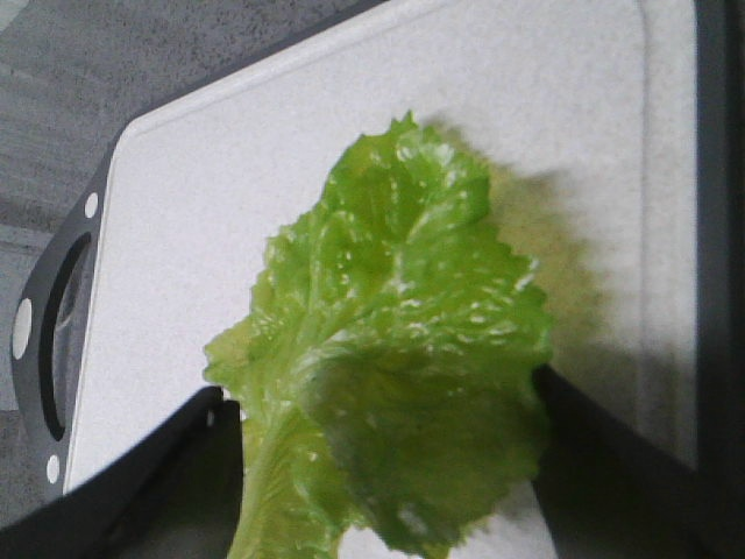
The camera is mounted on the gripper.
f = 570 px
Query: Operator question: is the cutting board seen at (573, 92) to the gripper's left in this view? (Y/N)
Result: N
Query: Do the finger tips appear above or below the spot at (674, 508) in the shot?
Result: above
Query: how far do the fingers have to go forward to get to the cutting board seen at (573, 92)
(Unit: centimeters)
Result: around 4.5 cm
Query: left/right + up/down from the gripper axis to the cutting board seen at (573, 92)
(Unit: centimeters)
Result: right 4.5 cm, up 6.1 cm
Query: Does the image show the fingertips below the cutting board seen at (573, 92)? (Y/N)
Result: Y
